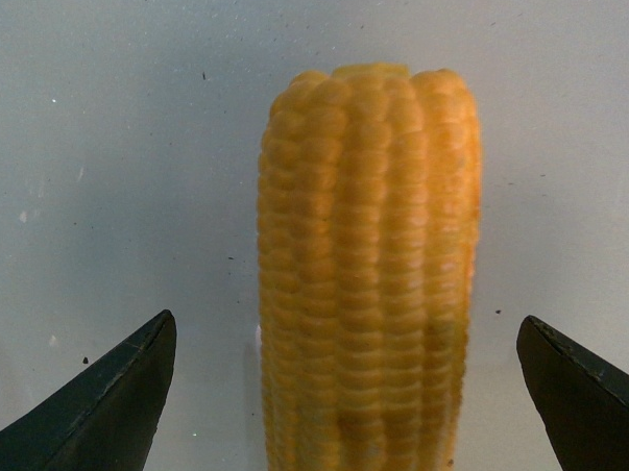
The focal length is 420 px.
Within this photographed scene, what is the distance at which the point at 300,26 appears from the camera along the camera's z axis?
0.119 meters

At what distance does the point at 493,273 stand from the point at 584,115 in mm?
53

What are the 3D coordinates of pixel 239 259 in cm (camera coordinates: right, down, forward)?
(-2.4, 0.8, 13.1)

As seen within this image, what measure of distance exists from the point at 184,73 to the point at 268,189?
0.062 meters

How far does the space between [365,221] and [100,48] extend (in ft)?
0.340

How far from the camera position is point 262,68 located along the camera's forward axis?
0.122 m

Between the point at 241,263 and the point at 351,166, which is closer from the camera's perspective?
the point at 351,166

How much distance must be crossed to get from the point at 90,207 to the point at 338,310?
94 mm

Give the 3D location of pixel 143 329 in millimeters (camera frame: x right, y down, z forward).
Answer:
(-37, 21, 90)

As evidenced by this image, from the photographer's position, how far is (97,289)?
0.134 meters

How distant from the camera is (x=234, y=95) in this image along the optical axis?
12.3 centimetres

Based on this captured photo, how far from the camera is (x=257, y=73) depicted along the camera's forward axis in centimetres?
12.2

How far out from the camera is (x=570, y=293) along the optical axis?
0.414ft

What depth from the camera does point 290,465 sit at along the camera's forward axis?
9.1 cm

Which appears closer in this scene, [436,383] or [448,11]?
[436,383]

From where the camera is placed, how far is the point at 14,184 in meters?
0.130

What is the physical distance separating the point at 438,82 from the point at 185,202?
0.271ft

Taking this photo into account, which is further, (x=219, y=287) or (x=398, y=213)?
(x=219, y=287)

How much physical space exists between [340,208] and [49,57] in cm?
11.0

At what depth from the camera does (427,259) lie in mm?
78

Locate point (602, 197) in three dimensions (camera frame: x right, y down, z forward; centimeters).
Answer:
(8.5, -1.1, 12.3)
